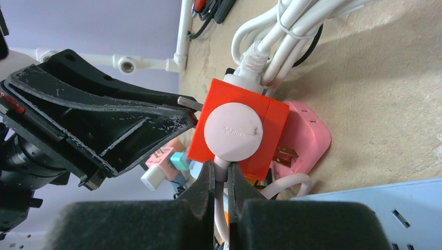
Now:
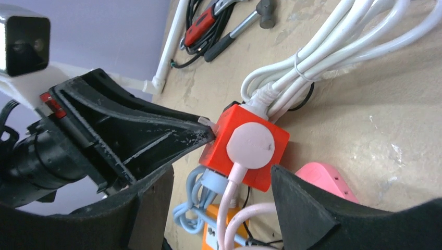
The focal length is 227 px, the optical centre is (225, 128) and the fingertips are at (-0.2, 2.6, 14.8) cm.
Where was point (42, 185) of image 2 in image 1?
[39, 174]
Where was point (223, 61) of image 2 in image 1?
[234, 17]
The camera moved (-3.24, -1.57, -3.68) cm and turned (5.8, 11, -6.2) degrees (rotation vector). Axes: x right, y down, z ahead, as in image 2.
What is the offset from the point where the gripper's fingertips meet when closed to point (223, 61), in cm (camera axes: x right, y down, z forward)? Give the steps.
In image 1: (234, 17)
Lens distortion: small
Without the rotation = (234, 17) rotated by (-5.8, -11, 6.2) degrees = (201, 43)
Shift in x = 201 - 223 = -22 px
Pixels from centre = 201 - 225 = -24 px
Depth = (focal length * move right - pixels from centre * move ahead) / shift = (227 * (-3.24) - (-24) * (-3.68)) / (-22) = (-735.48 - 88.32) / (-22) = -823.8 / (-22) = 37.4 cm
Right of the camera = (x - centre x) * depth / focal length = (223 - 225) * 37.4 / 227 = -0.3 cm
Down from the camera = (y - centre y) * depth / focal length = (61 - 128) * 37.4 / 227 = -11.0 cm
From the fingertips = (right, down, depth) - fingertips = (-0.3, -11.0, 37.4) - (-0.2, 2.6, 14.8) = (-0.1, -13.6, 22.6) cm
Between the fingers? no
